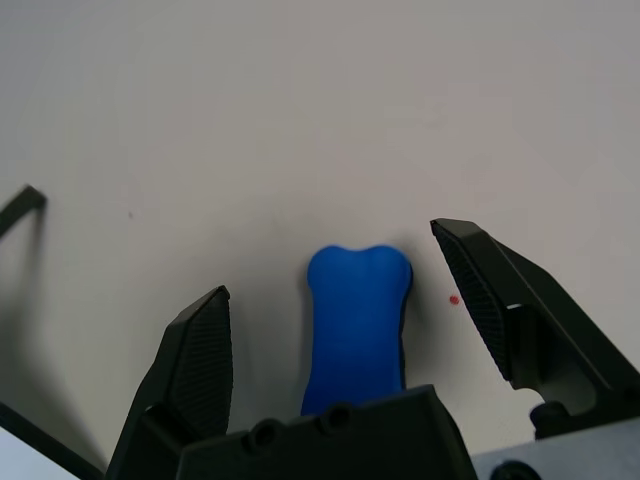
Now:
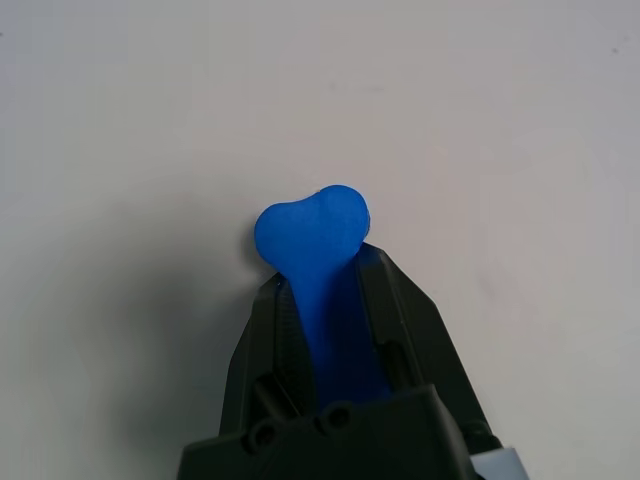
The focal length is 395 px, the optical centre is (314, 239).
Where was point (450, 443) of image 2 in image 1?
on the gripper
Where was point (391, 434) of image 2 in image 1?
on the gripper
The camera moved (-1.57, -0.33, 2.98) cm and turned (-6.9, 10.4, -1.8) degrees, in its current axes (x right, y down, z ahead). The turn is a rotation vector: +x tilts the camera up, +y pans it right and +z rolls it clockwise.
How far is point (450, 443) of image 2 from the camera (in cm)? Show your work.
Same point in image 1: it moves with the camera, so can't triangulate
Depth by eye ≈ 5.7 cm
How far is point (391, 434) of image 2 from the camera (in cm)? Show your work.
Same point in image 1: it moves with the camera, so can't triangulate
Depth by eye ≈ 6.0 cm
